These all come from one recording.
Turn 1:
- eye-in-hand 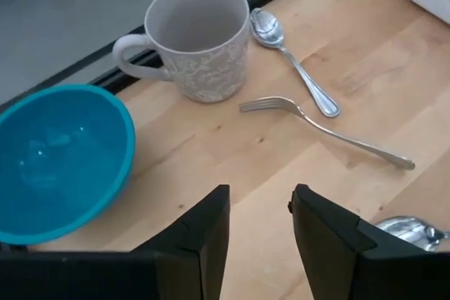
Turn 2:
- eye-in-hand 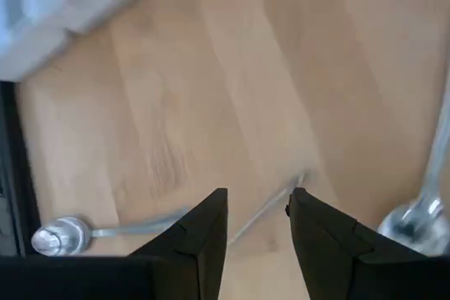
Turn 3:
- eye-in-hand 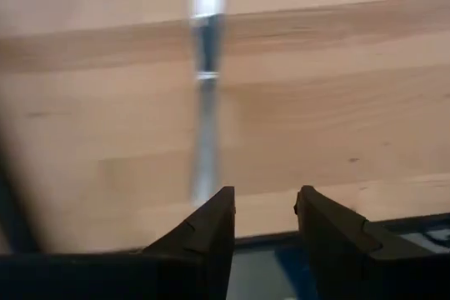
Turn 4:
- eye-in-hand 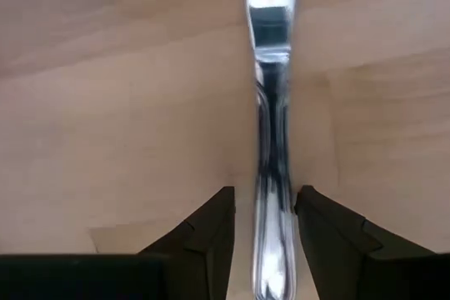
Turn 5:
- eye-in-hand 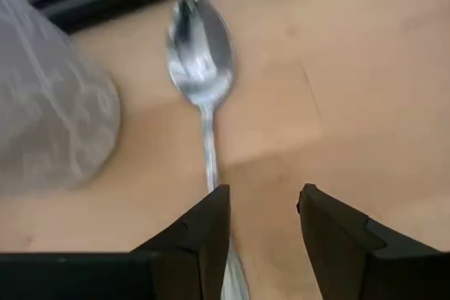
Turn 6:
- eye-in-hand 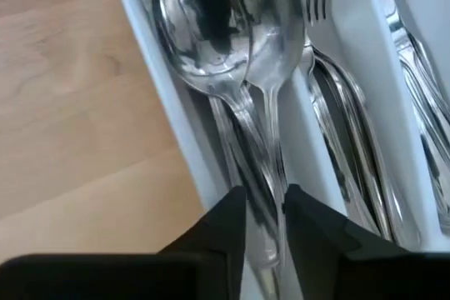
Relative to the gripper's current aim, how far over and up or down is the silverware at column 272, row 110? 0.7 cm right, 2.9 cm up
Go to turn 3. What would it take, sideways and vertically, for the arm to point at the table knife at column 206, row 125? 3.4 cm left, 0.4 cm up
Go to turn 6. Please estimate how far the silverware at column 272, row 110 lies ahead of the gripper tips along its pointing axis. 3.7 cm
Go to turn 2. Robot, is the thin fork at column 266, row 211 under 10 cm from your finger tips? yes
